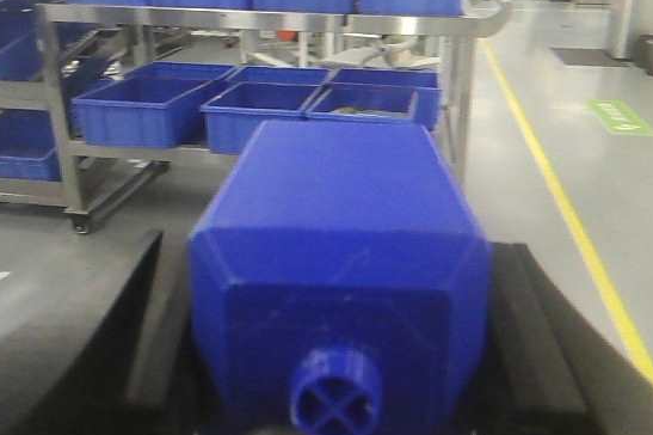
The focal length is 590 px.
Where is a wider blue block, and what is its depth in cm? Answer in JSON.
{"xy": [342, 234], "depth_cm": 8.1}
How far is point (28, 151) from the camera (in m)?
2.37
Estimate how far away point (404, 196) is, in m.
0.09
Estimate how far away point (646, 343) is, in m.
1.61
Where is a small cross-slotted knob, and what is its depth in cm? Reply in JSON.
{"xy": [337, 406], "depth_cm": 7.6}
